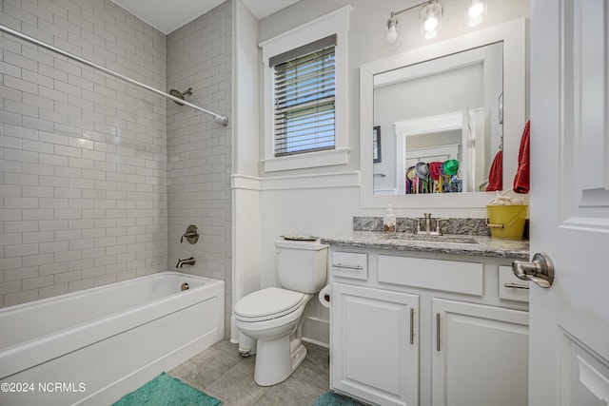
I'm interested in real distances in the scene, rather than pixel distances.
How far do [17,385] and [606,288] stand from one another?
1.91 m

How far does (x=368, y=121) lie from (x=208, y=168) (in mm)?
1387

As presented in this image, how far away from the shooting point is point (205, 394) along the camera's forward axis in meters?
1.39

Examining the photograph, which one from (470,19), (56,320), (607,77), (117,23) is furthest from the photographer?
(117,23)

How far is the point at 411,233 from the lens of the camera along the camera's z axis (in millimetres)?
1581

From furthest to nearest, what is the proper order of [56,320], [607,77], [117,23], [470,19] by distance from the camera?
[117,23] > [56,320] > [470,19] > [607,77]

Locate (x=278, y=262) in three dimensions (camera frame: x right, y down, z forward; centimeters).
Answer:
(-19, 44, 180)

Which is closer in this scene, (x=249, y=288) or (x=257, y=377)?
(x=257, y=377)

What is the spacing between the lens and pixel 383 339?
3.89 ft

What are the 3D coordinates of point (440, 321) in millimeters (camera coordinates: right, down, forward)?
(592, 519, 1073)

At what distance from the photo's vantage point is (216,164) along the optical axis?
211 cm

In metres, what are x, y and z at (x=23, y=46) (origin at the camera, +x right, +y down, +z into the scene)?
(-1.86, -1.04, 1.63)

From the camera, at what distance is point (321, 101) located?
1.98m

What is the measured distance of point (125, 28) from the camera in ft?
7.07

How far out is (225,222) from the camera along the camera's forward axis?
206cm

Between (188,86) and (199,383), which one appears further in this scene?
(188,86)

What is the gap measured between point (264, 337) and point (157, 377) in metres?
0.76

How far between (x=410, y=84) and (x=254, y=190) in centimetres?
144

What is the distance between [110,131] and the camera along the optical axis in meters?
2.07

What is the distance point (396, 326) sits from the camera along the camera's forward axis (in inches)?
45.7

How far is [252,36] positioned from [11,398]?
8.78ft

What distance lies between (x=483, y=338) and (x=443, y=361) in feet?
0.66
